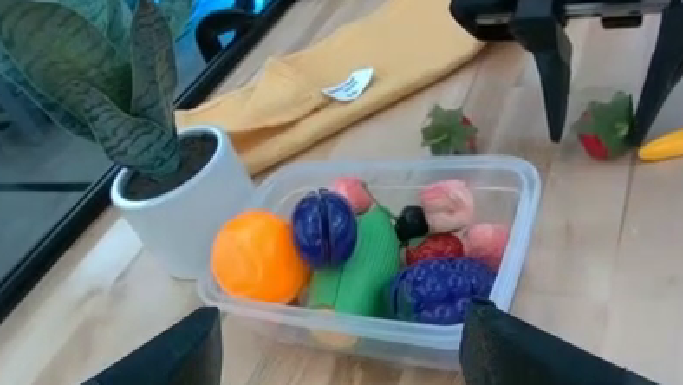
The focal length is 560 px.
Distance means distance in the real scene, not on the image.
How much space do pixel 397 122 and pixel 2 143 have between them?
4020 millimetres

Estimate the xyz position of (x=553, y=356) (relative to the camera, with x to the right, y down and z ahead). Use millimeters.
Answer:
(30, 23, 82)

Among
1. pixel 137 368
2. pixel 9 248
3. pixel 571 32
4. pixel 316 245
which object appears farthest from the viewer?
pixel 9 248

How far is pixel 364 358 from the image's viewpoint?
30.5 centimetres

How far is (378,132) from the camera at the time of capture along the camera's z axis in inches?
18.82

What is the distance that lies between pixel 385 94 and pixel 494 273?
249mm

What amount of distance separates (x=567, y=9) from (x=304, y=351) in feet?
0.867

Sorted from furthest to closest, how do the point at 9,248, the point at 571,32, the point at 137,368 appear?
the point at 9,248 > the point at 571,32 > the point at 137,368

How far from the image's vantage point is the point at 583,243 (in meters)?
0.320

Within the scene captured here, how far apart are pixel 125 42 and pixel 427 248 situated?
213mm

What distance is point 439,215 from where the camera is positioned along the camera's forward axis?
309mm

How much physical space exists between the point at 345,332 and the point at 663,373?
0.137 meters

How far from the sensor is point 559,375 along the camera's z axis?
75mm

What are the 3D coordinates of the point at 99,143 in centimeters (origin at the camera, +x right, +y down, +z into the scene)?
(-15.5, -3.2, 35.0)

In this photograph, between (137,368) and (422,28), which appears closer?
(137,368)

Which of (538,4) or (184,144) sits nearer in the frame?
(538,4)

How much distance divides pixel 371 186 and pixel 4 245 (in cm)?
271.0

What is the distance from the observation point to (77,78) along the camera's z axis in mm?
317

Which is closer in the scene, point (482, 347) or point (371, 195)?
point (482, 347)

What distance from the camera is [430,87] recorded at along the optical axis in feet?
1.651

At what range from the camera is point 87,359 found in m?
0.379

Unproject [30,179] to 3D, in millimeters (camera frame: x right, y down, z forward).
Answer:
(-1762, -78, 3025)

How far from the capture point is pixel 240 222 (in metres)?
0.303
